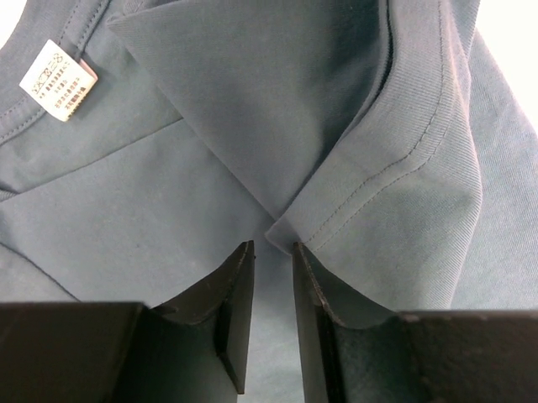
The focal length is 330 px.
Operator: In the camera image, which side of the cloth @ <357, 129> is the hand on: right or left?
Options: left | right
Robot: left
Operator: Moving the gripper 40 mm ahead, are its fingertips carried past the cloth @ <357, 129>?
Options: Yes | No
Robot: Yes
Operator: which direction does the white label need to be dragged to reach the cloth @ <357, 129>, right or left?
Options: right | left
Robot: right
